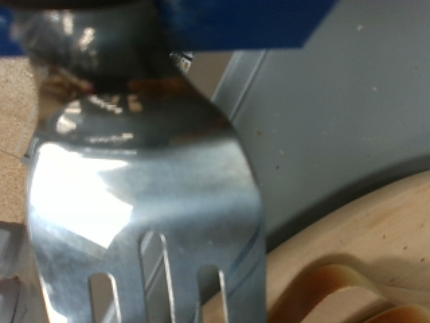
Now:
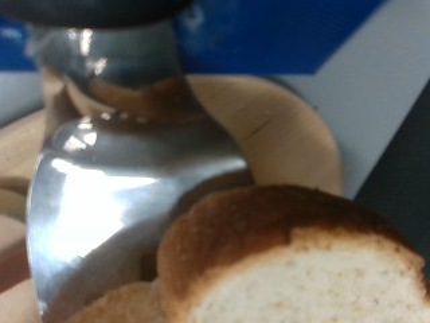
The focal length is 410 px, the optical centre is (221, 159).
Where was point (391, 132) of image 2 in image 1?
out of view
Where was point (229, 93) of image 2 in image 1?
out of view
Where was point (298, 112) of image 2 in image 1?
out of view
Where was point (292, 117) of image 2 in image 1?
out of view
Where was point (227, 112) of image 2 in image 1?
out of view
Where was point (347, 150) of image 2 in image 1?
out of view
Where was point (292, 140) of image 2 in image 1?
out of view
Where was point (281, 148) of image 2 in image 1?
out of view
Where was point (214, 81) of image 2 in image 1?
out of view
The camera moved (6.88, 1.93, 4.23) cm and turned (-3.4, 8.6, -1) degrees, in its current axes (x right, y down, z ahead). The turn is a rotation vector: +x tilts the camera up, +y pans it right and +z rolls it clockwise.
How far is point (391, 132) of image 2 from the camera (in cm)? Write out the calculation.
In image 1: out of view, so can't triangulate
Depth by eye ≈ 17.0 cm
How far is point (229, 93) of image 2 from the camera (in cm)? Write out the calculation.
In image 1: out of view, so can't triangulate
Depth by eye ≈ 11.4 cm
